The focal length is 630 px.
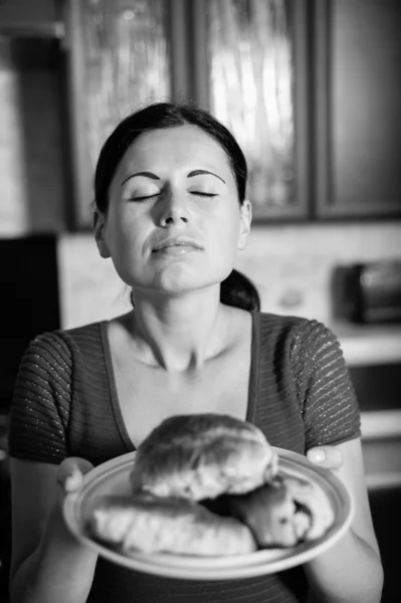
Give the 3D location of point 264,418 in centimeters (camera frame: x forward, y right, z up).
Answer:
(95, 10, -18)

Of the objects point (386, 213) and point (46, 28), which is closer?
point (46, 28)

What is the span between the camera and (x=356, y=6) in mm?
2570

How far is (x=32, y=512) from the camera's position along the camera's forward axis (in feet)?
2.95

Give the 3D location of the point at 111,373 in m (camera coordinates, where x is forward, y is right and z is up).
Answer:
(0.97, -0.14, -0.11)

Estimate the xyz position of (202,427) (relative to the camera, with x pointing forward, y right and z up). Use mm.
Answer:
(639, 2, -128)

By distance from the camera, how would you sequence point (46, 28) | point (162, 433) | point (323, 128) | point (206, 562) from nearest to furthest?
1. point (206, 562)
2. point (162, 433)
3. point (46, 28)
4. point (323, 128)

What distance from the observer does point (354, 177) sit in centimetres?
268

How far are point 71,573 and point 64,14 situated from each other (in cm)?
217

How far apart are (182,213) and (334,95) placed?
198cm

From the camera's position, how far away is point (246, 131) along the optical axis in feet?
8.50

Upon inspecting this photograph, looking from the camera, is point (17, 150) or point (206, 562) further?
point (17, 150)

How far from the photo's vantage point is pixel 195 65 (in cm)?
248

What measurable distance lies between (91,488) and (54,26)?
199cm

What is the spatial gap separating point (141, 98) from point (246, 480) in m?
2.16

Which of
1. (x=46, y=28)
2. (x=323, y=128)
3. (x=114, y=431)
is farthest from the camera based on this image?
(x=323, y=128)

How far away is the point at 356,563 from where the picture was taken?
2.70ft

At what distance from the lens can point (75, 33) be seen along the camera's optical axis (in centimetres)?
241

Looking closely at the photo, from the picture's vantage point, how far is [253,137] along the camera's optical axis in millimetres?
2602

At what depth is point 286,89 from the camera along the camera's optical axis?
102 inches

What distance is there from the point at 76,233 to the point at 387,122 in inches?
55.3

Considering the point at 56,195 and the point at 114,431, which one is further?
the point at 56,195

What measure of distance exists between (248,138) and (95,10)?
0.77 m
